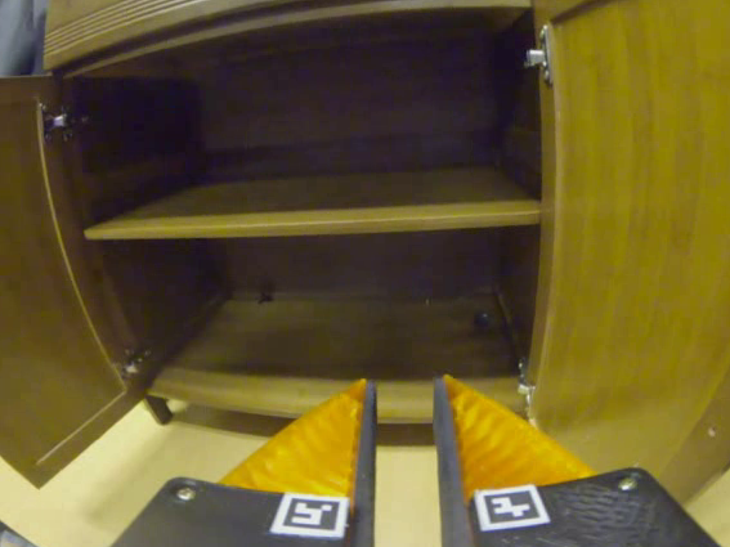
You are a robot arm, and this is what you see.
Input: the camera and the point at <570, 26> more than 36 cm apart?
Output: no
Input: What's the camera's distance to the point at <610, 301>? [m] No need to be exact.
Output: It's 0.25 m away.
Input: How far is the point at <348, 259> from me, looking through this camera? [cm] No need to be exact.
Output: Looks like 77 cm.
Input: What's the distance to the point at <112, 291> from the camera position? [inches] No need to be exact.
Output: 19 in.
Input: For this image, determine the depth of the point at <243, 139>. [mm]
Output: 630 mm or so.
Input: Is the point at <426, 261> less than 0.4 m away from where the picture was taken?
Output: no
